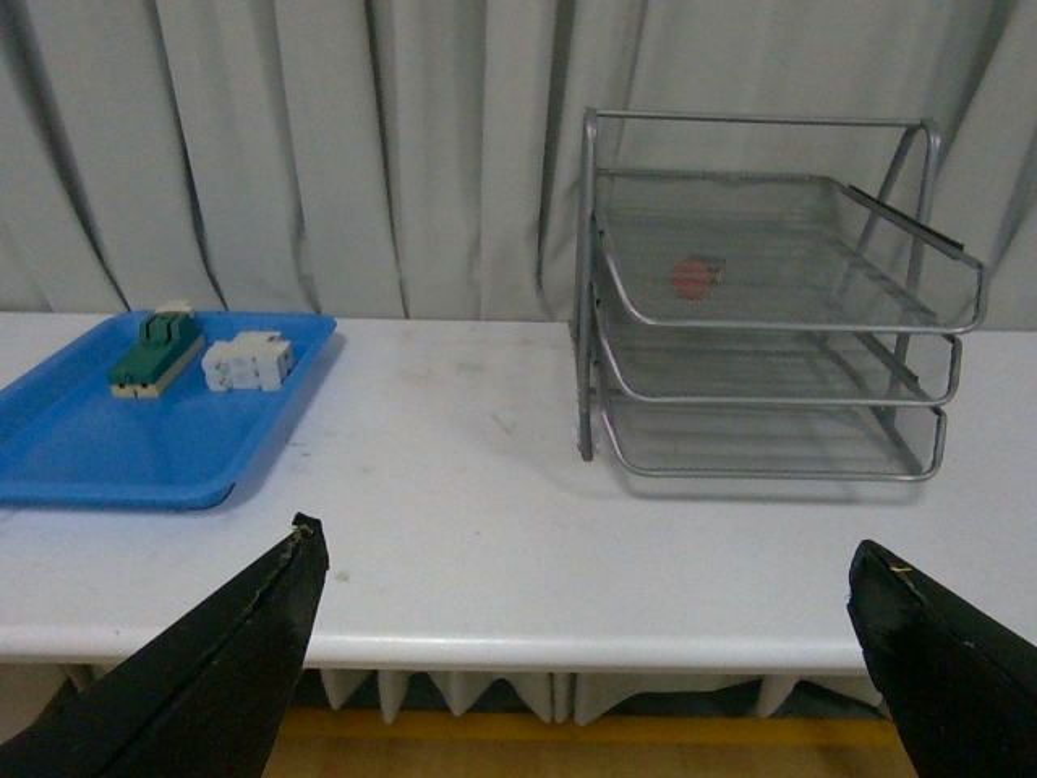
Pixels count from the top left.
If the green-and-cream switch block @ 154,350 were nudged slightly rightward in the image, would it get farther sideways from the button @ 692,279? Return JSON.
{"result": "no"}
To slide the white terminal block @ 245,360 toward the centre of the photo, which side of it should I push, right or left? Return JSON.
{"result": "left"}
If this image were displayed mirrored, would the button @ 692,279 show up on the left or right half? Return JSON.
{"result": "left"}
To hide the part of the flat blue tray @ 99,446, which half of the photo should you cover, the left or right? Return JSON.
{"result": "left"}
